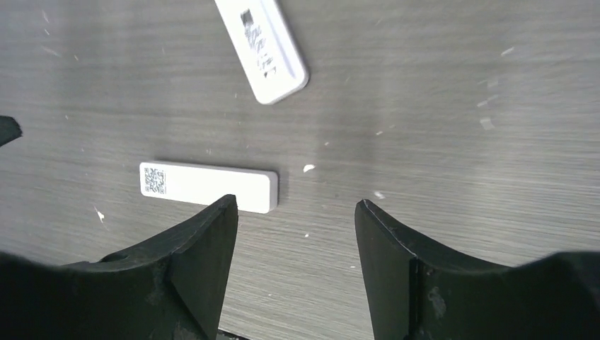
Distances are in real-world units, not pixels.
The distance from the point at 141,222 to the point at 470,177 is thirteen inches.
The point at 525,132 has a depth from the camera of nine inches.
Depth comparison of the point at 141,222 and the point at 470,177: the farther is the point at 141,222.
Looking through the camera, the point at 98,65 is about fourteen inches away.
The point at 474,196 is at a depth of nine inches.
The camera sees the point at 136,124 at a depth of thirteen inches.
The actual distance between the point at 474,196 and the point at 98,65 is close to sixteen inches.
